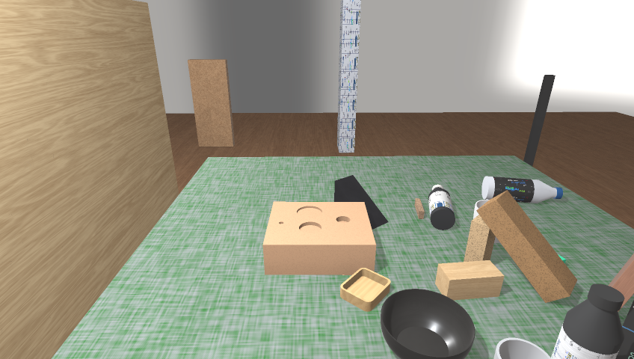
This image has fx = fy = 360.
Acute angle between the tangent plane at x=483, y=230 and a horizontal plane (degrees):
90°
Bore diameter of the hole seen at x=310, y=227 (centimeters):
4.4cm
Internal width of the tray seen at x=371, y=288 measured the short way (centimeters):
5.5cm
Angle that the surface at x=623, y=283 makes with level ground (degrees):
90°
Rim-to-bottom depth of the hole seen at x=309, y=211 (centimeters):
0.5cm
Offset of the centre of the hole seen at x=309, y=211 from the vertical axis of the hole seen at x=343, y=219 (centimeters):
7.7cm
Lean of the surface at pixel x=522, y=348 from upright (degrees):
1°
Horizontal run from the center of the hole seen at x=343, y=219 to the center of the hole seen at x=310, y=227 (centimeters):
7.3cm
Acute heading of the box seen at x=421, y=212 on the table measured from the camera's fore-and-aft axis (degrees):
7°
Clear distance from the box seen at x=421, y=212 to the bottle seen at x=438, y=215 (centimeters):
1.2cm
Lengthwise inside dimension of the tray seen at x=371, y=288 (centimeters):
6.7cm
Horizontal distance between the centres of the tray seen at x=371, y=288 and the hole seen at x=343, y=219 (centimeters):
14.4cm
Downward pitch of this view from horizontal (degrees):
23°
